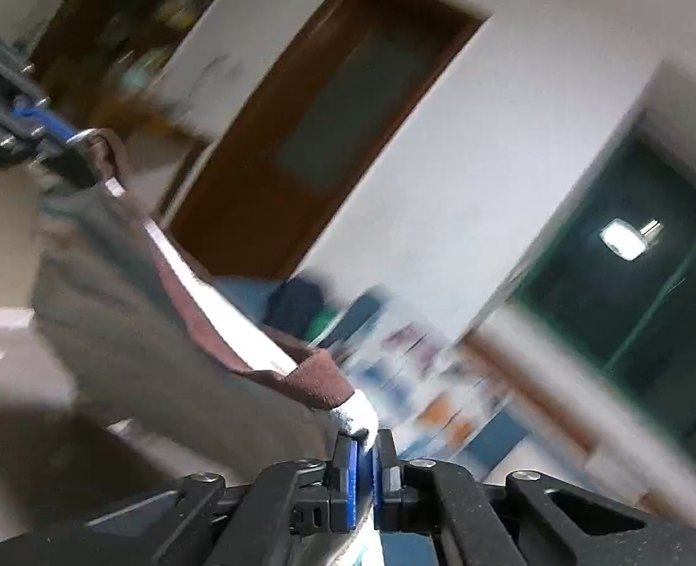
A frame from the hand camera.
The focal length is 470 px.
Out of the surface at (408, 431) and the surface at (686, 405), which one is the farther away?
The surface at (686, 405), it's more distant.
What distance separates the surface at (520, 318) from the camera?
About 2.18 m.
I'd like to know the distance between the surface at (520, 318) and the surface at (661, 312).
I get 0.77 m.
